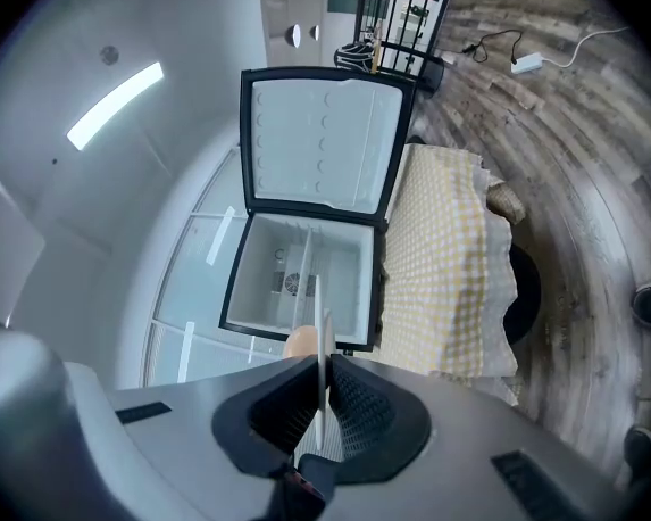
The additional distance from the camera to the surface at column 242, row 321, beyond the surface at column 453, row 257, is 0.264 m.
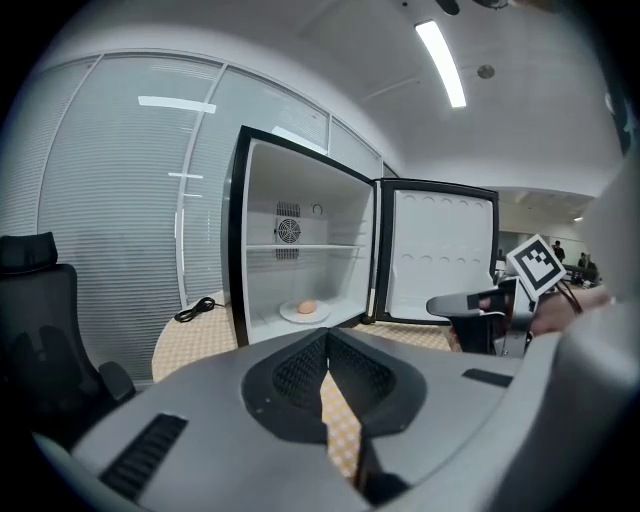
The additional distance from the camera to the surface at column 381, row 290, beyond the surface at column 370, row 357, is 0.384 m.
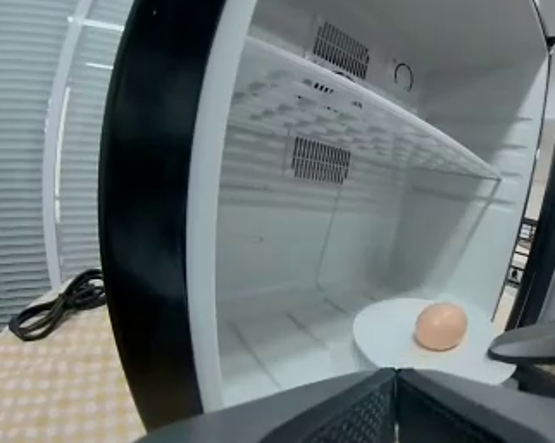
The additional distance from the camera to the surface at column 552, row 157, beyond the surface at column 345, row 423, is 0.141 m.
